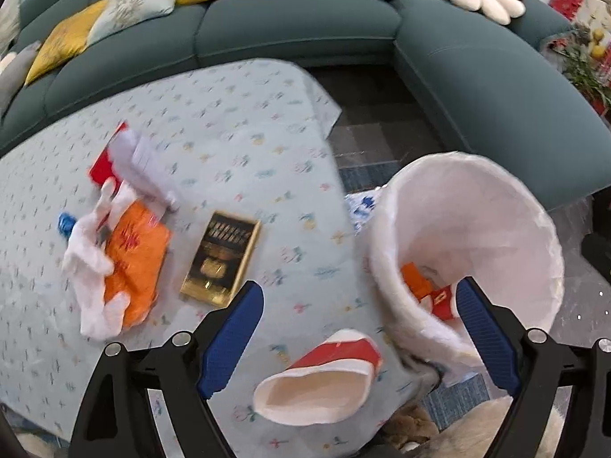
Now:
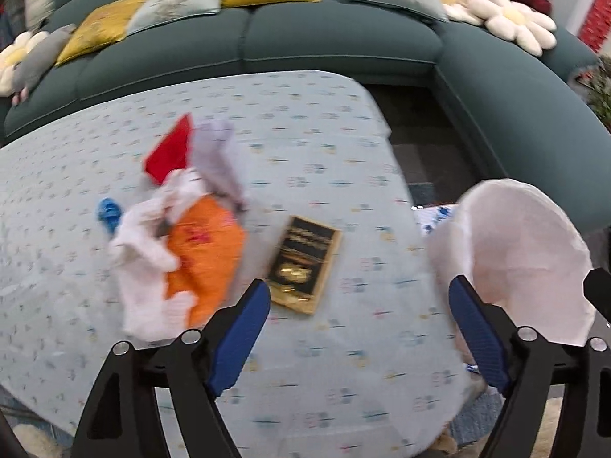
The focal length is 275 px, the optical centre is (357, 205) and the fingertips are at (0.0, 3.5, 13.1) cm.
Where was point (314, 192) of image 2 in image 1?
[239, 185]
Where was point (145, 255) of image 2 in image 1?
[87, 262]
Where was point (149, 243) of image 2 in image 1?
[90, 250]
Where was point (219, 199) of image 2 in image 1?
[149, 202]
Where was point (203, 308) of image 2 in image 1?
[137, 307]
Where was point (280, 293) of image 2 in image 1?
[203, 290]
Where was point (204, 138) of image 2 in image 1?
[119, 149]
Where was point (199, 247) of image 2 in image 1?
[131, 250]
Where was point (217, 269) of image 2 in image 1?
[145, 270]
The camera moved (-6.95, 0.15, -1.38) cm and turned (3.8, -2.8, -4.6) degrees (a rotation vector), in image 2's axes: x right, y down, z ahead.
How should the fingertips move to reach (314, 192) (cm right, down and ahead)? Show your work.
Same point in image 1: (239, 185)
Lens distortion: too large to triangulate
Estimated depth: about 31.3 cm
Right of the camera = (x - centre x) * depth / focal length = (314 - 357) * 31.3 / 275 = -4.9 cm
Down from the camera = (y - centre y) * depth / focal length = (192 - 205) * 31.3 / 275 = -1.5 cm
Offset = (right, down, depth) - fingertips = (-4.9, -1.5, 31.3) - (0.0, 3.5, 13.1) = (-4.9, -5.0, 18.2) cm
Between the fingers? no
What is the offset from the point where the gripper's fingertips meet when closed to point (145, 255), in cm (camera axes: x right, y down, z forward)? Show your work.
Same point in image 1: (87, 262)
Lens distortion: too large to triangulate
Estimated depth: about 17.9 cm
Right of the camera: about -17.9 cm
Down from the camera: about 4.3 cm
Offset = (right, down, depth) - fingertips = (-17.9, 4.3, 17.9) - (0.0, 3.5, 13.1) = (-17.9, 0.8, 4.8) cm
Between the fingers? no
